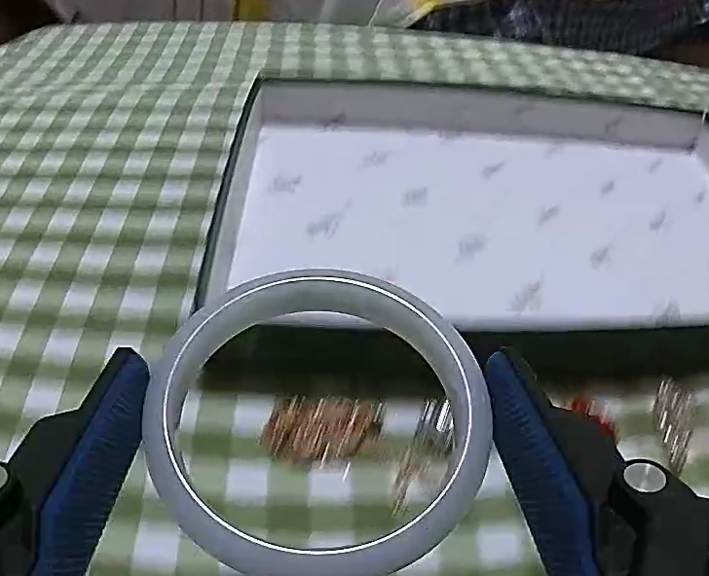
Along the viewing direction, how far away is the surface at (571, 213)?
335 mm
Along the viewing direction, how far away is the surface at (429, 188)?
343 mm
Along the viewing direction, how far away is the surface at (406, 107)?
380 mm
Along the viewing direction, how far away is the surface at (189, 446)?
214 mm
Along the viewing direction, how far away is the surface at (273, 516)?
198 mm
